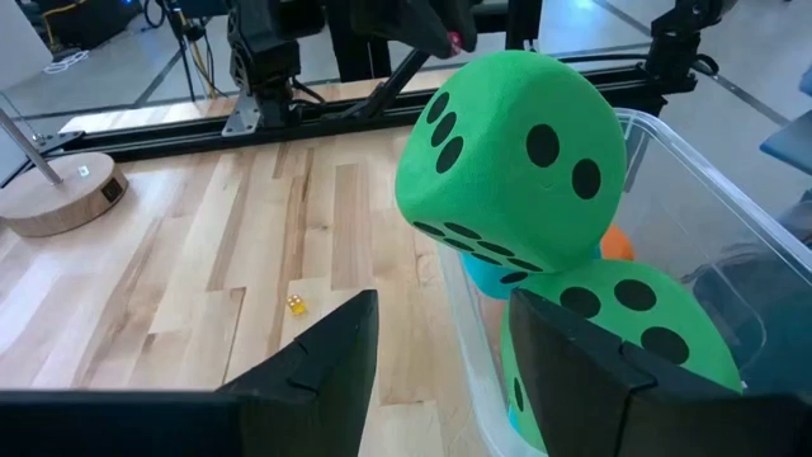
> tool tip to the tiny yellow die, distance please
Give it in m. Reply in plain English.
The fingertips are 0.313 m from the tiny yellow die.
